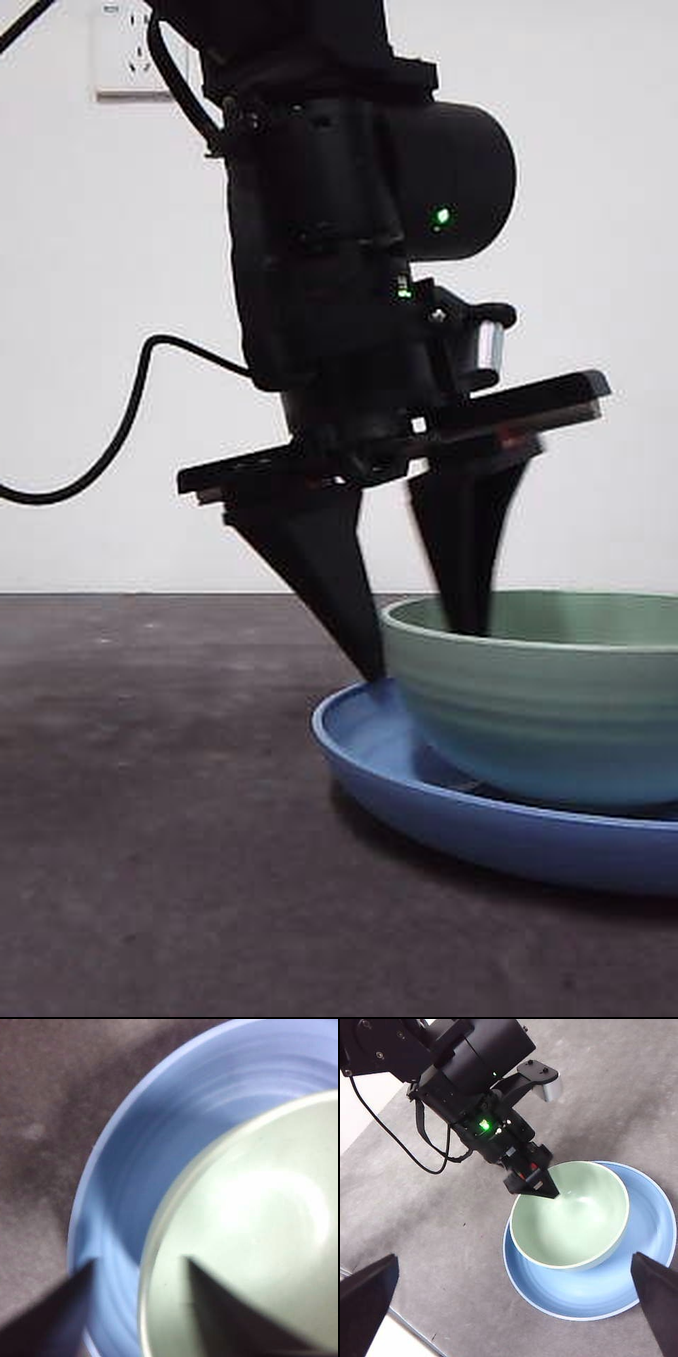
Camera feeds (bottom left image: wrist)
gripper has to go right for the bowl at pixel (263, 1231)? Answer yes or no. yes
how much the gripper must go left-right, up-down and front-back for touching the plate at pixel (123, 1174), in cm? 0.9cm left, 2.7cm up and 3.1cm forward, relative to the hand.
